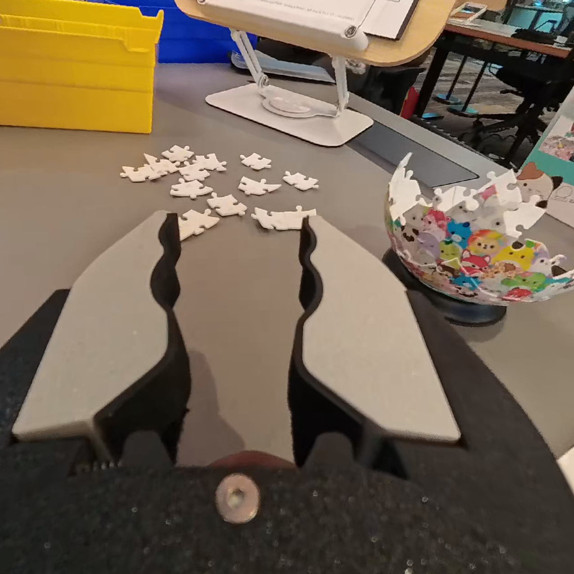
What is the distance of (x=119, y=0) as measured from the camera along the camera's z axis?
0.648 m

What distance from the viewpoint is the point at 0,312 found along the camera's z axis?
0.642ft

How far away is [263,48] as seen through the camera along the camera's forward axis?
942mm

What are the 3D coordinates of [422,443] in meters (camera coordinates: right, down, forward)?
(0.021, 0.025, 0.067)

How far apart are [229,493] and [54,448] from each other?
0.096 feet

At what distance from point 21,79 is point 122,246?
37.0 centimetres

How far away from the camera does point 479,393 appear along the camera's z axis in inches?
2.99

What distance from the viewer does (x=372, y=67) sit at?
1.120m

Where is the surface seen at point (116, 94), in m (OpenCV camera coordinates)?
(-0.189, -0.210, 0.349)

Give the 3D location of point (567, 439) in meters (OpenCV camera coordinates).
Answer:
(0.145, 0.078, 0.227)

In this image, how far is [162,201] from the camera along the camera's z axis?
1.004 feet

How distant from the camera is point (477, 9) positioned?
2198 millimetres

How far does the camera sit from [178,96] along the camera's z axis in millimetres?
505

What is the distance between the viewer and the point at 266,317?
9.42 inches
